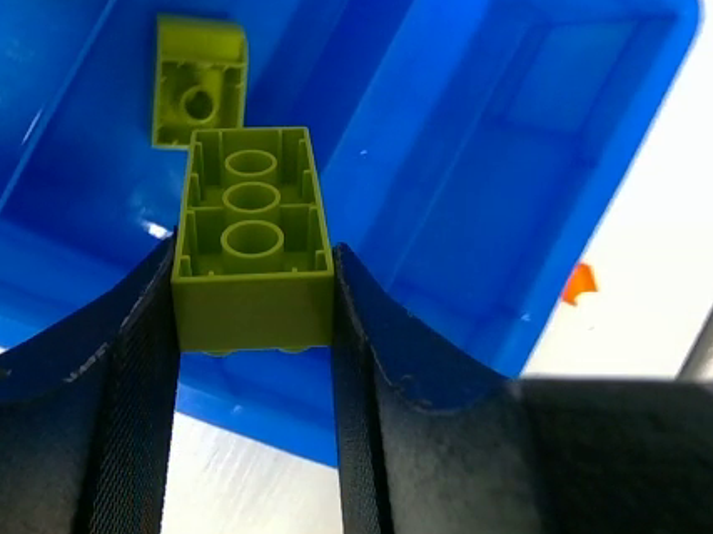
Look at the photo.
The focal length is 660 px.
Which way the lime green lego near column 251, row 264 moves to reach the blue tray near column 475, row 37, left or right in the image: right.
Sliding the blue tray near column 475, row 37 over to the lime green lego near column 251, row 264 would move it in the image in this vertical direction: down.
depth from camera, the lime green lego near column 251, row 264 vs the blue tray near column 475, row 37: closer
